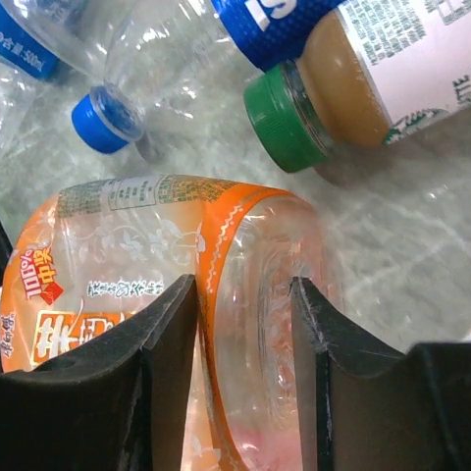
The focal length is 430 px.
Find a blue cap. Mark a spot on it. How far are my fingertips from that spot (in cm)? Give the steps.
Where the fingertips would meet: pixel (247, 287), depth ≈ 14.9 cm
Blue cap: pixel (98, 136), depth ≈ 20.7 cm
Forward = object depth - fingertip depth = 20.7 - 14.9 = 5.8 cm
Right of the fingertips ≈ -7.5 cm
Down from the fingertips ≈ -6.6 cm
Total distance = sqrt(forward^2 + right^2 + down^2) = sqrt(5.8^2 + (-7.5)^2 + (-6.6)^2) = 11.6 cm
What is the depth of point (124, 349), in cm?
8.2
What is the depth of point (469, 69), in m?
0.123
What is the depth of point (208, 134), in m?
0.218
